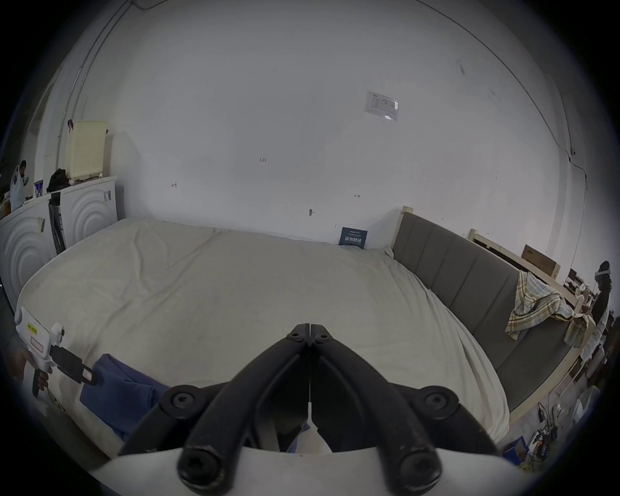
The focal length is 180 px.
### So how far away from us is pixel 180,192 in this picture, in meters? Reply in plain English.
I'd say 1.031 m.

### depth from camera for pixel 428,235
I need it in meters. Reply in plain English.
0.793 m or so.

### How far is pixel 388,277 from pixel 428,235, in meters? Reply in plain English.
Just about 0.299 m.

